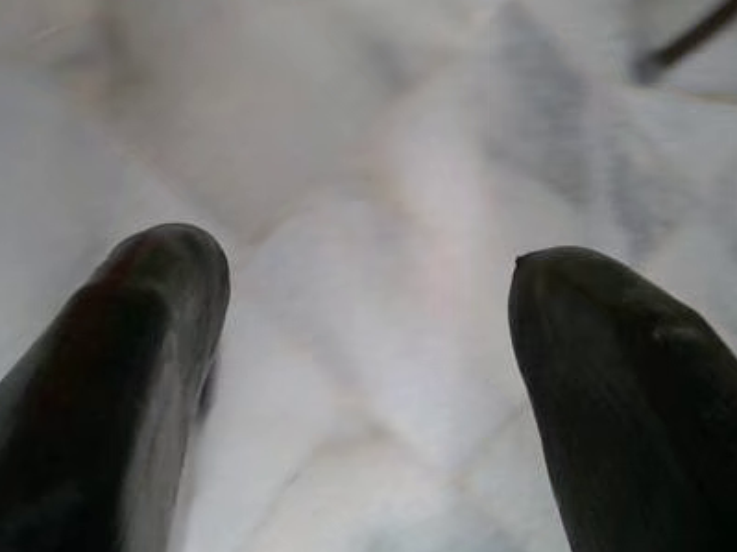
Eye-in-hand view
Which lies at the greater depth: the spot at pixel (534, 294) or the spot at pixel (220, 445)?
The spot at pixel (220, 445)
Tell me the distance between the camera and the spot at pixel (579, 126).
Approx. 70.3 cm
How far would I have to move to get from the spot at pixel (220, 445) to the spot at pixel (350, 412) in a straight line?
Approx. 11.0 cm
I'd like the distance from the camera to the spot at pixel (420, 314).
Approx. 65.3 cm
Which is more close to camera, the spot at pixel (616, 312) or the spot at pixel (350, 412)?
The spot at pixel (616, 312)
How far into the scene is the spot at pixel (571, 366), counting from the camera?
Approx. 8.4 cm
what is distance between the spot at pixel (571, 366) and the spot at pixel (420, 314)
Approx. 57.0 cm
